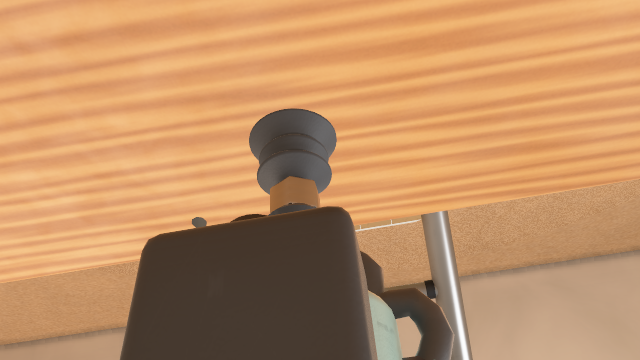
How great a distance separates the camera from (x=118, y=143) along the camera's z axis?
11.75 inches

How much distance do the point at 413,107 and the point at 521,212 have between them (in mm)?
1573

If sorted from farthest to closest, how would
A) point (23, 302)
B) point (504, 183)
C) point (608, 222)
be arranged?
1. point (23, 302)
2. point (608, 222)
3. point (504, 183)

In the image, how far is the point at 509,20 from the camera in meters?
0.250

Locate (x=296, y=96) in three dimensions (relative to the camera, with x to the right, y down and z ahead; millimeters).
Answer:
(-14, -49, 279)

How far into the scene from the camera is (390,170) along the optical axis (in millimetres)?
337

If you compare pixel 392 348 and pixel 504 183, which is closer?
pixel 392 348

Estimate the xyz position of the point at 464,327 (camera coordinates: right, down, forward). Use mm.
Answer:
(278, 283, 907)

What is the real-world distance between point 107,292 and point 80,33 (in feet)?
6.367

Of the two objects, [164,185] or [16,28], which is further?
[164,185]

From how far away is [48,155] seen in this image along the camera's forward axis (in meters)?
0.302

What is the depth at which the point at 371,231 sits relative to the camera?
1.733m

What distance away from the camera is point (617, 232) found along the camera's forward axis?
1.860 metres

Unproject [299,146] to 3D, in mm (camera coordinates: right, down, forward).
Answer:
(-5, -9, 123)

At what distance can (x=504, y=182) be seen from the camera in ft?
1.170

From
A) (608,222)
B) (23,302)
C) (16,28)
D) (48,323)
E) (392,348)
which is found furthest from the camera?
(48,323)

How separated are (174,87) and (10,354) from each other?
2541 millimetres

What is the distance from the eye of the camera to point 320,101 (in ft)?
0.931

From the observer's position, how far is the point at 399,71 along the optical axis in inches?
10.66

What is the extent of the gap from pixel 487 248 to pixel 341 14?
1.807m

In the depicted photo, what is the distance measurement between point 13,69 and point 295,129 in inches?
8.14

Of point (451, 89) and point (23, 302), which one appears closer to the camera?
point (451, 89)

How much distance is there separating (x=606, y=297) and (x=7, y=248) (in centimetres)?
209.0
